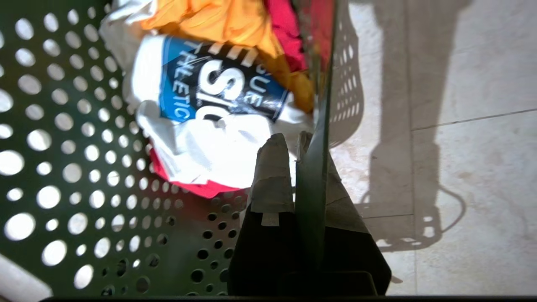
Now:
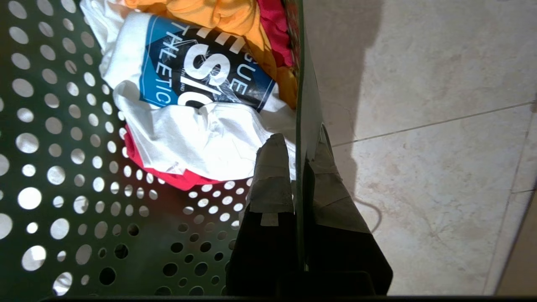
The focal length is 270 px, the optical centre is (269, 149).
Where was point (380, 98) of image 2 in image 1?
[498, 71]
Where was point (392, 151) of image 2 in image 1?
[498, 136]
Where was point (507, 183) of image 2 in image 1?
out of view
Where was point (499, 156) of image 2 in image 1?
out of view
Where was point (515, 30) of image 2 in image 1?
out of view
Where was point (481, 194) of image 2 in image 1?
out of view
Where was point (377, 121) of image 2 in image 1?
[488, 99]
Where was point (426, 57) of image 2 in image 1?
out of view
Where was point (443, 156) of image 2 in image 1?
out of view
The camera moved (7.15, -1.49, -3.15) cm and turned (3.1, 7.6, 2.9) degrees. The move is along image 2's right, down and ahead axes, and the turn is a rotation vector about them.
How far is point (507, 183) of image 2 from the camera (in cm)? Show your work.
In image 1: out of view, so can't triangulate
Depth by eye ≈ 52.0 cm
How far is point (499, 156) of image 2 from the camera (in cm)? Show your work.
In image 1: out of view, so can't triangulate
Depth by eye ≈ 48.4 cm
